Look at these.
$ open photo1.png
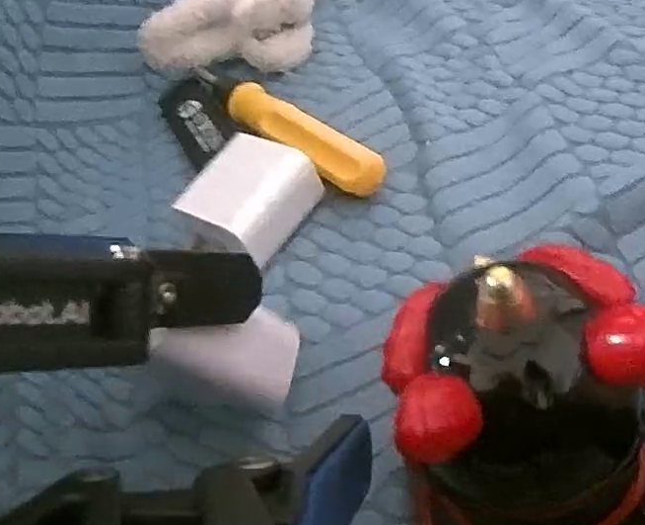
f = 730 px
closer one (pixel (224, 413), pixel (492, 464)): pixel (492, 464)
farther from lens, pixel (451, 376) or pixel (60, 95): pixel (60, 95)
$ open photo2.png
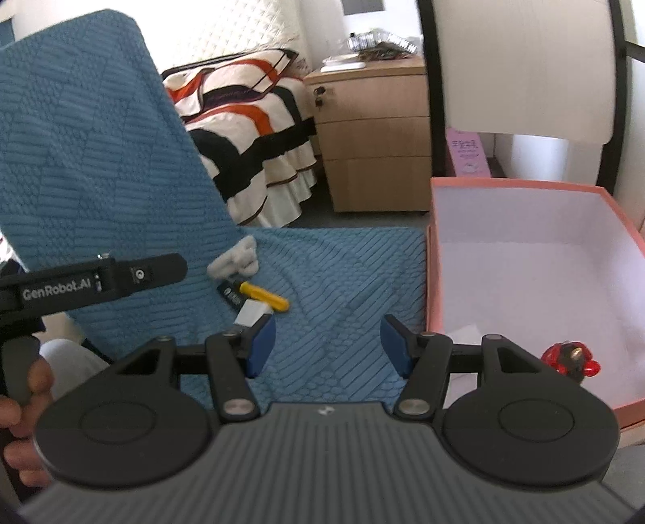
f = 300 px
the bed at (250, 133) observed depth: 735 millimeters
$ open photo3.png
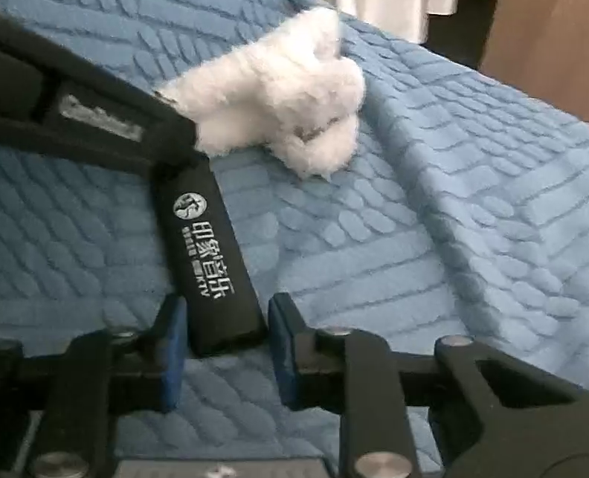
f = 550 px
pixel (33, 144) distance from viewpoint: 92 millimeters
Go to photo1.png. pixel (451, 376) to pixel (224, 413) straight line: 140 millimeters
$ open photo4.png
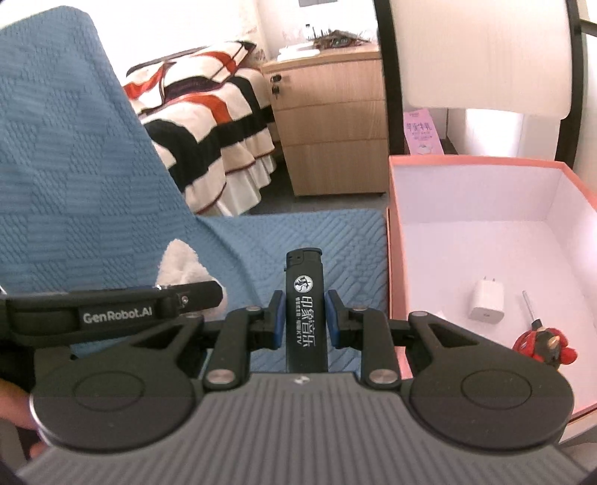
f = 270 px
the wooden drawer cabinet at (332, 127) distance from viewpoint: 935 millimeters
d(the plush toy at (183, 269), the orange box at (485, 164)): 397 millimeters
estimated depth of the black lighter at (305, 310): 141 millimeters
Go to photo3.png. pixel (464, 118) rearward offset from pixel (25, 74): 169 millimeters
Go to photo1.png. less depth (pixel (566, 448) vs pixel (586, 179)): pixel (566, 448)
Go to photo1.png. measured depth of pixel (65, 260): 120 millimeters
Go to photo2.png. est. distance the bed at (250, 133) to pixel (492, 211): 618 millimeters
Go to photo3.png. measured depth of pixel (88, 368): 80 millimeters
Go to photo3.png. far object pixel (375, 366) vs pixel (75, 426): pixel (375, 366)
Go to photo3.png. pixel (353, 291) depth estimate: 193 millimeters
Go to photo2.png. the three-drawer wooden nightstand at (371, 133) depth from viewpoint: 962 millimeters
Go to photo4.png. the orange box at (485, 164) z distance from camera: 327 millimeters
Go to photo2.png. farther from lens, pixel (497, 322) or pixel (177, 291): pixel (177, 291)
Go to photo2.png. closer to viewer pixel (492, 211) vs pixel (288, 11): pixel (492, 211)
